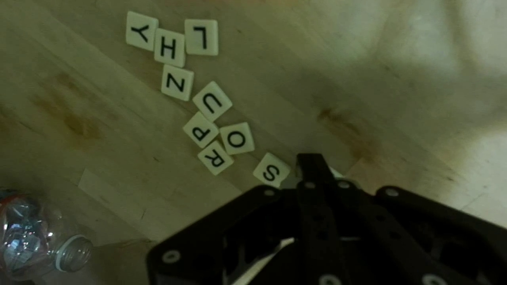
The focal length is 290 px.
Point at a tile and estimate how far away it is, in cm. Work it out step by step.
Pixel: (201, 29)
Edge pixels: (201, 19), (201, 54)
Size in pixels = 54 − 19 = 35 px
Physical size ≈ 1.8 cm
Distance = focal length × physical size / size in pixels = 290 × 1.8 / 35 = 14.9 cm
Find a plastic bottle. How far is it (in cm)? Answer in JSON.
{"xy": [34, 252], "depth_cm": 24.8}
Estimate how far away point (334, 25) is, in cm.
14.6
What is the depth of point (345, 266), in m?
0.075
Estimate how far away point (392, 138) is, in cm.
15.9
